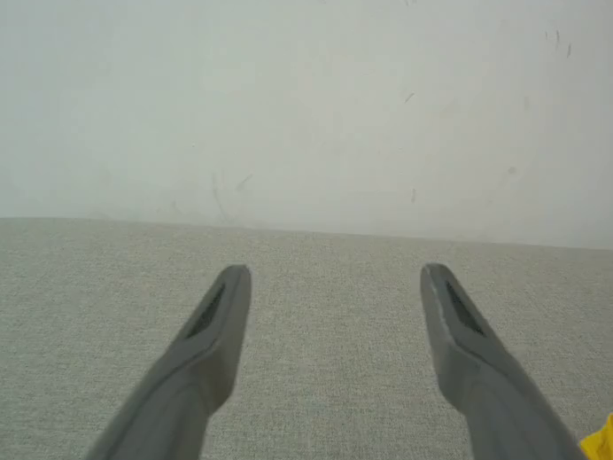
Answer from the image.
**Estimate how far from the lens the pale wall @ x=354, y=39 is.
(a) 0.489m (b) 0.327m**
a

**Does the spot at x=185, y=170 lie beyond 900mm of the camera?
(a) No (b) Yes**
a

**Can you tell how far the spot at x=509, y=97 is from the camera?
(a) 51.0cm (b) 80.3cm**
a

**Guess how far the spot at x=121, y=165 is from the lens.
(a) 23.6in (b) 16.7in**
a

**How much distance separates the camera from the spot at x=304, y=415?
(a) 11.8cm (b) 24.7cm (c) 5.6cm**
b

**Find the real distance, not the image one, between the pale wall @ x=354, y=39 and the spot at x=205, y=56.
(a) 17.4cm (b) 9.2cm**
a

